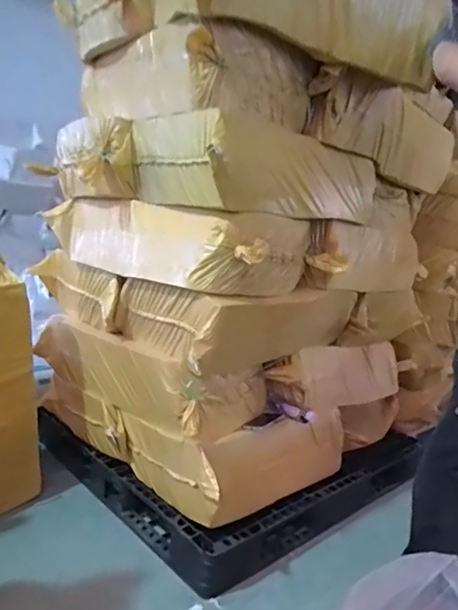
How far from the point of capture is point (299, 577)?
4.728 ft

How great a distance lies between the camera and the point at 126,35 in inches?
63.47

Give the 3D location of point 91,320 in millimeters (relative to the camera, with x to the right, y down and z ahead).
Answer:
(-486, 56, 1717)

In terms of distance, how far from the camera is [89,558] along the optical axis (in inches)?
58.90

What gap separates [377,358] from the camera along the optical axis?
201.3cm

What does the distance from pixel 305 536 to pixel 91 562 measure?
69.3 cm

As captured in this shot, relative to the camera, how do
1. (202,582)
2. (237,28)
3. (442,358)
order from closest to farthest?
(237,28) < (202,582) < (442,358)

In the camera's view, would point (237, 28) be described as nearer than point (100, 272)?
Yes

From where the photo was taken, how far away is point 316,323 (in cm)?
168.8

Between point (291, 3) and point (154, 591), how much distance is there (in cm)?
161.5

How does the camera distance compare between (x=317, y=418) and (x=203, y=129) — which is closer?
(x=203, y=129)

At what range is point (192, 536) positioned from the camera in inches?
55.00

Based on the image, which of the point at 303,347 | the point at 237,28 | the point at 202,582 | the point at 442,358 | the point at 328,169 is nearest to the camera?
the point at 237,28

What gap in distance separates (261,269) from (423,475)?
66.2 centimetres

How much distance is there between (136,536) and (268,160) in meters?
1.254

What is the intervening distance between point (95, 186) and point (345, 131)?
77.6 cm

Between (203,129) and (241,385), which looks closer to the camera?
(203,129)

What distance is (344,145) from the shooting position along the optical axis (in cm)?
151.4

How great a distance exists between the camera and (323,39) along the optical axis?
1.298 metres

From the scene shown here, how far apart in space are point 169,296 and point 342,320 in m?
0.707

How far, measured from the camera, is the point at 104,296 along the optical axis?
5.284 ft

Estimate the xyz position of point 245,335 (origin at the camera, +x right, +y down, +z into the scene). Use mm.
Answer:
(49, 89, 1434)

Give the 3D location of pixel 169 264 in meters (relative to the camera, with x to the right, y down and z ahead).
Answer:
(-0.176, -0.120, 1.435)
